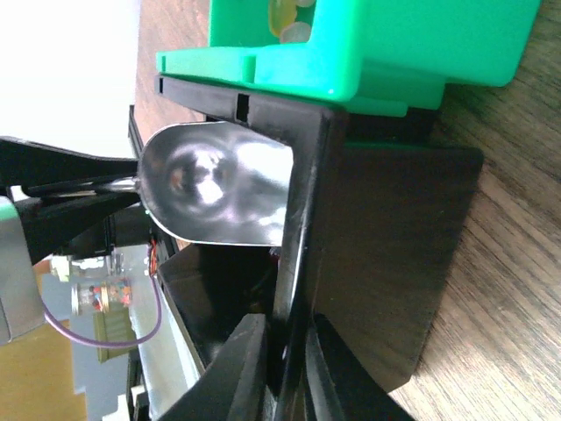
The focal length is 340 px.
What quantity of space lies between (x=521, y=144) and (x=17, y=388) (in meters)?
4.175

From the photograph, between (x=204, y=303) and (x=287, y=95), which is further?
(x=204, y=303)

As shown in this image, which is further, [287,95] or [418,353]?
[418,353]

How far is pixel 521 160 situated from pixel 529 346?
5.9 cm

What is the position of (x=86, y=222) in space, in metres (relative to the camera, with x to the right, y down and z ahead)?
(-0.092, 0.006, 0.161)

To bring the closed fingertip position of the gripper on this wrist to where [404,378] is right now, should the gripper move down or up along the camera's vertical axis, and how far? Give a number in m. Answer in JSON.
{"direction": "down", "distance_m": 0.034}

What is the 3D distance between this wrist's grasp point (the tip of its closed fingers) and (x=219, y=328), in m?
0.088

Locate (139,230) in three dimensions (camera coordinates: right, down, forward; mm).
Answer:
(-212, 30, 521)

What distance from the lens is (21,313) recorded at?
3.80 inches

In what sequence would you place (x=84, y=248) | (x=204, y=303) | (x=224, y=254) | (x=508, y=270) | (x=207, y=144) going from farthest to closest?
(x=84, y=248)
(x=224, y=254)
(x=204, y=303)
(x=207, y=144)
(x=508, y=270)

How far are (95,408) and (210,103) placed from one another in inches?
154.76

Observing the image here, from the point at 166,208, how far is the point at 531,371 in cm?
15.9

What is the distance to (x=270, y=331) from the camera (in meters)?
0.083

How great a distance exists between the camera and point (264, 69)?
0.077m

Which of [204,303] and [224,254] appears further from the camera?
[224,254]

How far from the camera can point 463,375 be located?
0.127 metres

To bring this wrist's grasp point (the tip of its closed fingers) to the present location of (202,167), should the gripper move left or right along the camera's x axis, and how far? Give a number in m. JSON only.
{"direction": "left", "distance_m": 0.039}

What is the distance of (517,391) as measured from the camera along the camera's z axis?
0.366 ft

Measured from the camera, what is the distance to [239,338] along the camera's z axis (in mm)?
76

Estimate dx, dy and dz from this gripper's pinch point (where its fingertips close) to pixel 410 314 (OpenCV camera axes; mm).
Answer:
(44, 2, 24)

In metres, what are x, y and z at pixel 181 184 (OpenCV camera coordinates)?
(-0.048, -0.013, 0.169)

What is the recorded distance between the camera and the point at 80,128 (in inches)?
27.58

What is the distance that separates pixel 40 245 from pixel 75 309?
0.833 m

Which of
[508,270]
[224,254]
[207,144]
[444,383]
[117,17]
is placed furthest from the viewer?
[117,17]

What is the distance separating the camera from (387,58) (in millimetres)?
73

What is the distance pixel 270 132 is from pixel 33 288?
0.084 m

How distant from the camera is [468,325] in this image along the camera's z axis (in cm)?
12.4
